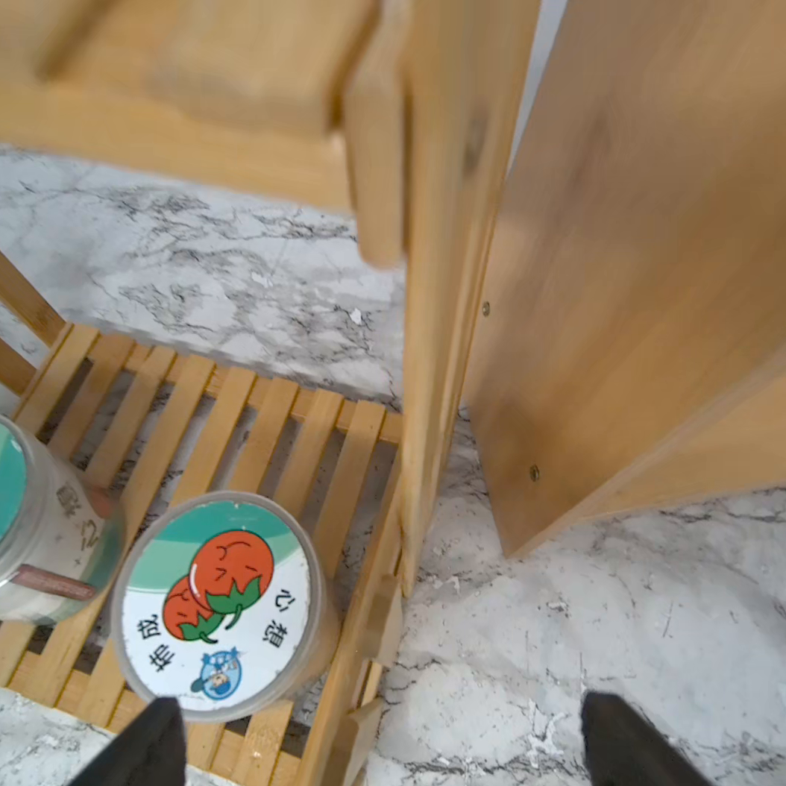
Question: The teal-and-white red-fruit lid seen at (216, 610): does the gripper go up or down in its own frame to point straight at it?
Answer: Down

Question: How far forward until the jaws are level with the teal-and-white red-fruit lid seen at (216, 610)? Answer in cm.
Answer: Roughly 8.3 cm

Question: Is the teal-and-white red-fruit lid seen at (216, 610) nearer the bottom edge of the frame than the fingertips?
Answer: No

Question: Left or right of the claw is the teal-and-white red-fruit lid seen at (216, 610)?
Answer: Left

